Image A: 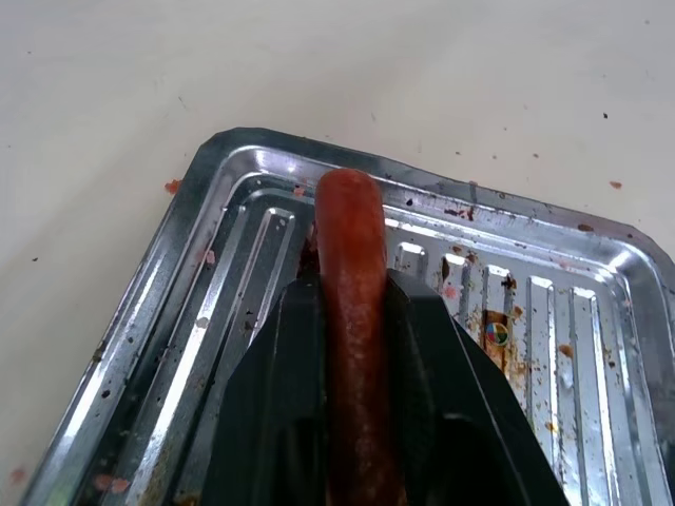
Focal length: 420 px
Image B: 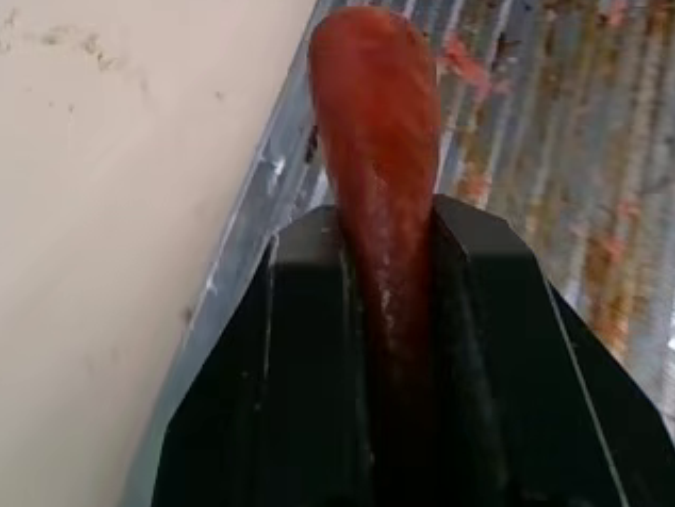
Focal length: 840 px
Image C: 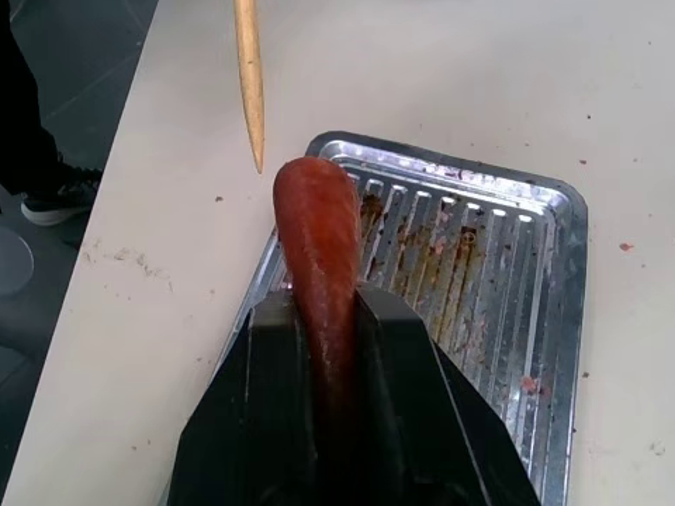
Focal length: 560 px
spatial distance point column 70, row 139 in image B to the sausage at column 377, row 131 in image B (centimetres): 14.8
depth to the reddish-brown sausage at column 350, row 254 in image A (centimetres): 8.9
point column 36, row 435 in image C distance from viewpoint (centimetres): 21.2
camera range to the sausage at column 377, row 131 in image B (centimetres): 8.9
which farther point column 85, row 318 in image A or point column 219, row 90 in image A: point column 219, row 90 in image A
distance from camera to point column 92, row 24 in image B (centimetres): 22.9
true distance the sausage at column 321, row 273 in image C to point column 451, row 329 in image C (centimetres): 17.0
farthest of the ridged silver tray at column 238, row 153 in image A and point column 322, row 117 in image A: point column 322, row 117 in image A
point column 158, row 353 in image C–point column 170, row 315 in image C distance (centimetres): 1.9
